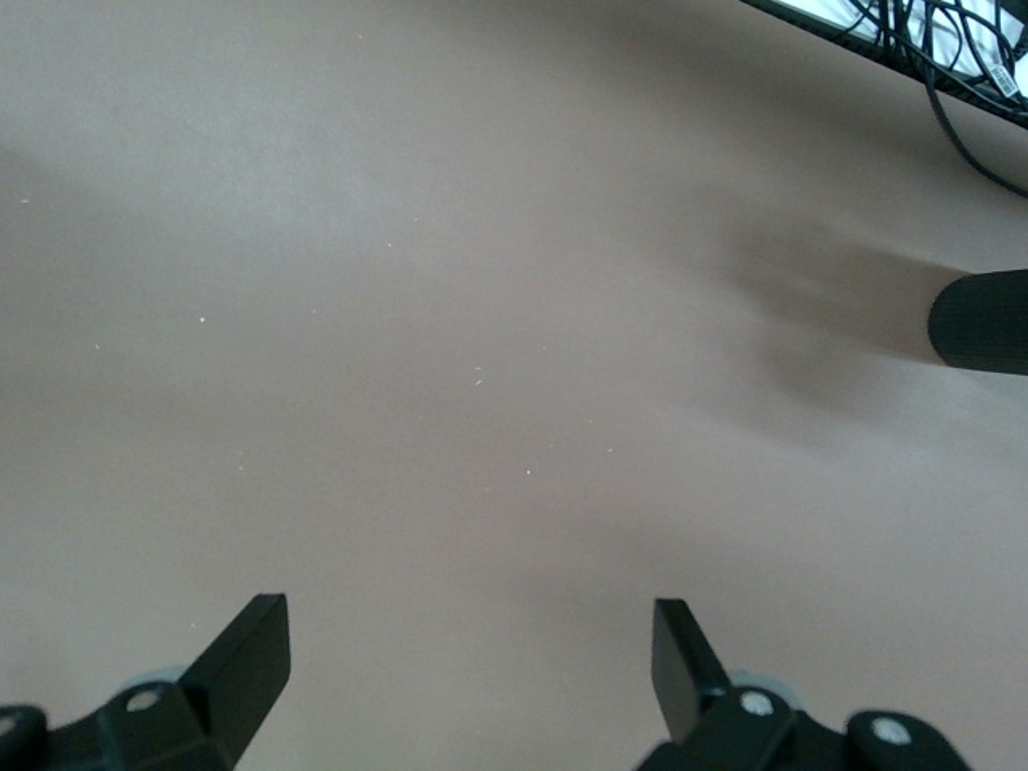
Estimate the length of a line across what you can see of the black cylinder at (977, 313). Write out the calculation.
Real span ≈ 8.7 cm
Endpoints: (977, 275), (977, 370)
Apparent span = 370 - 275 = 95 px
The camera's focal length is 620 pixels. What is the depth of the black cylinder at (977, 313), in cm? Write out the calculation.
Depth = focal length * real span / apparent span = 620 * 8.7 / 95 = 56.8 cm
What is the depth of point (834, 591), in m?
0.648
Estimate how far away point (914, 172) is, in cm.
60.0
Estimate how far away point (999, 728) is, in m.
0.676
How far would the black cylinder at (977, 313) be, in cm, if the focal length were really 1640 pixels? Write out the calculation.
Depth = focal length * real span / apparent span = 1640 * 8.7 / 95 = 150.2 cm
